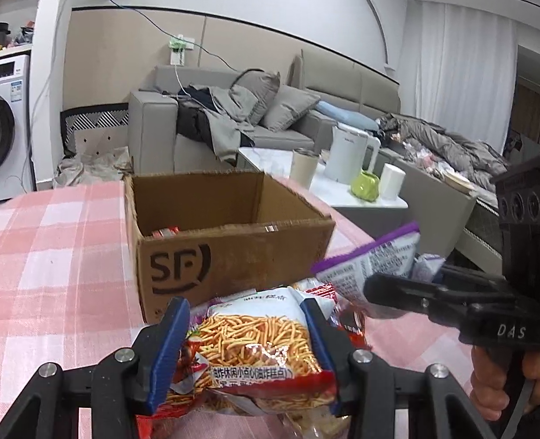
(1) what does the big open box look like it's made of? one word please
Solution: cardboard
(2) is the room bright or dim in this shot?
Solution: the room is bright and evenly lit.
(3) Give the depth of the pink checked tablecloth at x=40, y=265 relative to the camera. Round it.
Solution: roughly 12 in
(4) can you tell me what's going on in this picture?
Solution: a gripper with blue fingers is holding a shiny packet near an open brown box on a pink checked tablecloth, while another gripper on the right holds a purple and white bag, with a grey sofa behind.
